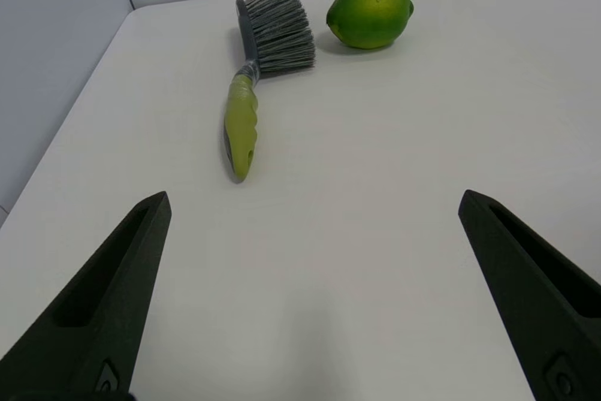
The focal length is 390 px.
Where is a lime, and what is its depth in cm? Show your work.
Pixel: (366, 21)
Opposite edges: (327, 24), (406, 24)
Size in pixels = 406 - 327 = 79 px
Real size ≈ 8.2 cm
Depth = focal length × real size / size in pixels = 390 × 8.2 / 79 = 40.5 cm
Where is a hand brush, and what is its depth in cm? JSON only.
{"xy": [278, 41], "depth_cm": 40.5}
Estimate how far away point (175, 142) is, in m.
0.375
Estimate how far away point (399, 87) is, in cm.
38.3
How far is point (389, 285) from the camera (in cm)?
24.9
